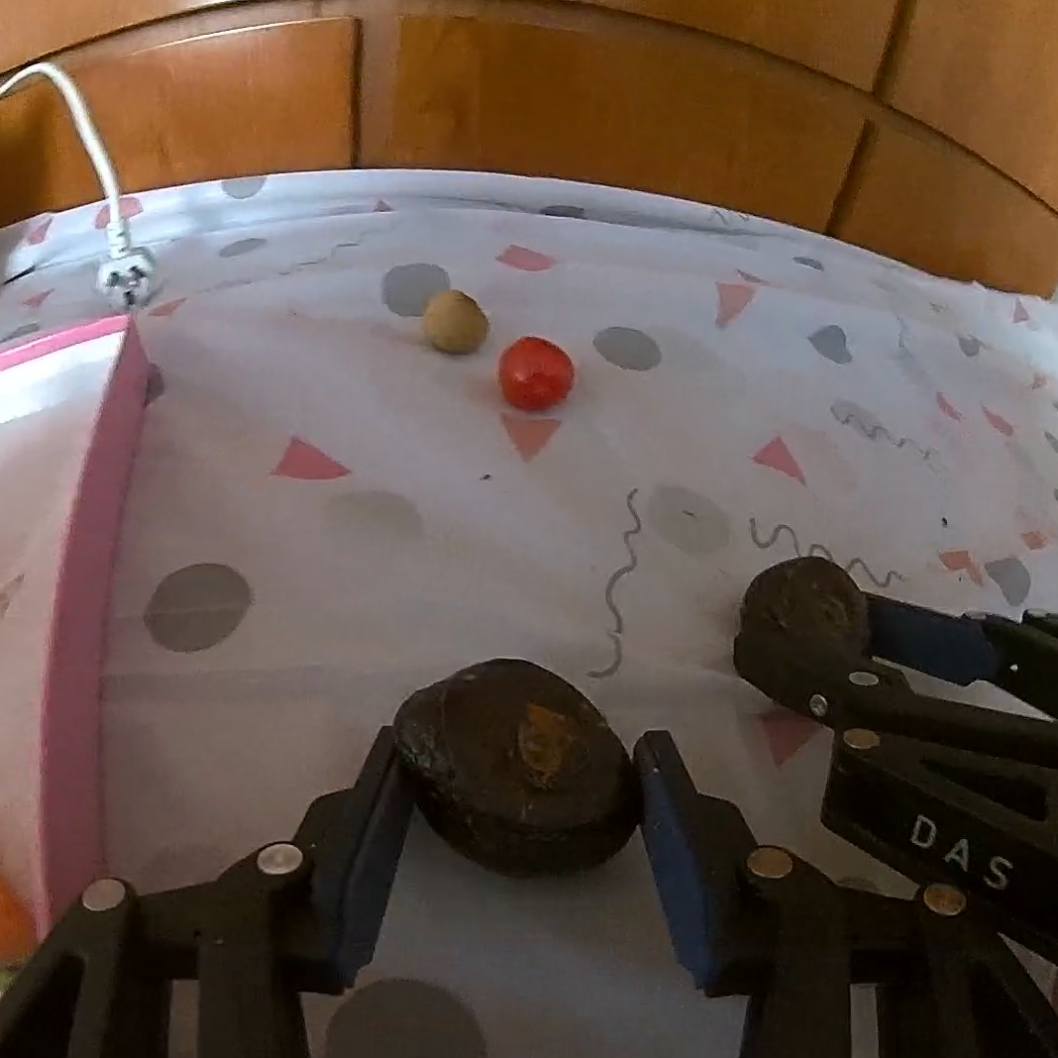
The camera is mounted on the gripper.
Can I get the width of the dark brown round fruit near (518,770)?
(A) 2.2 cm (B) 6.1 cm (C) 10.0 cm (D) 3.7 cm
D
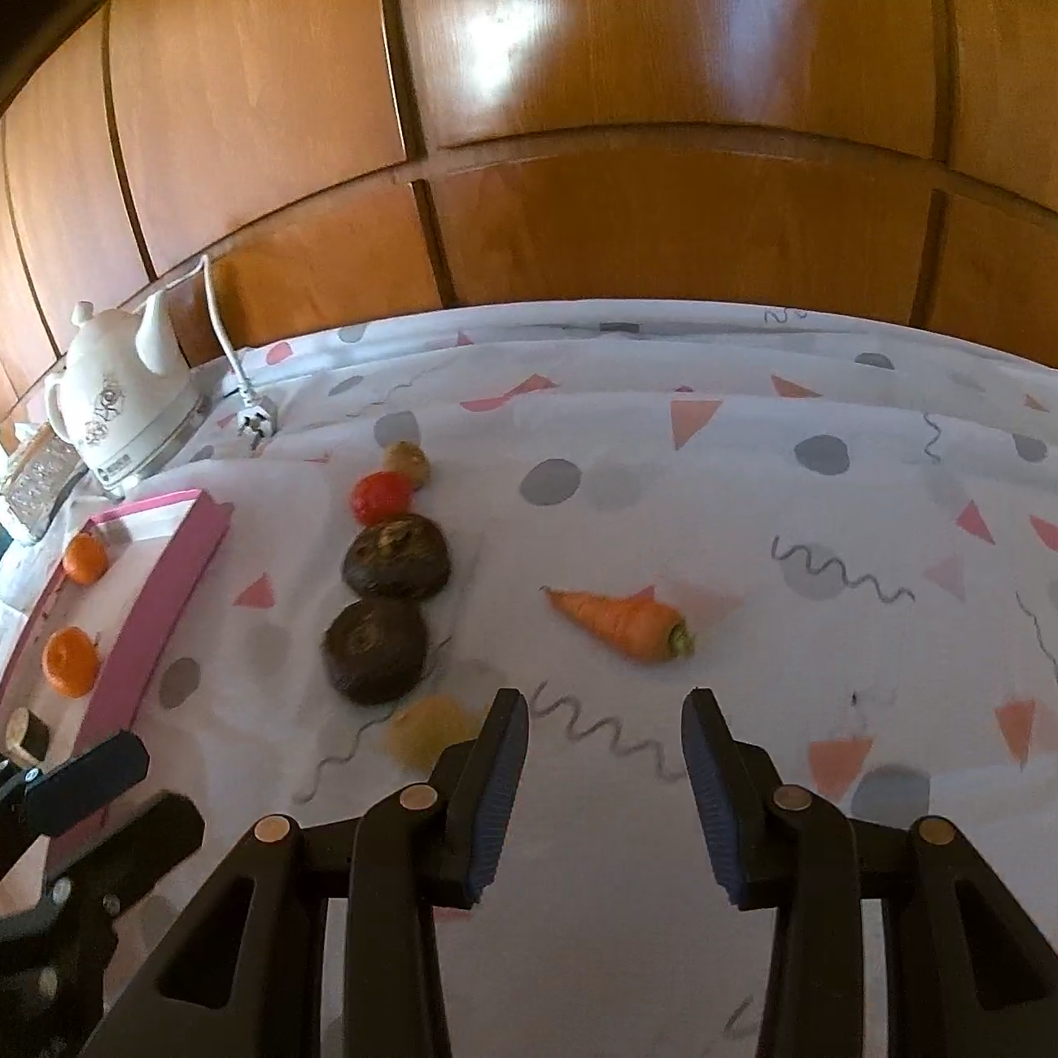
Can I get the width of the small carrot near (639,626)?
1.8 cm.
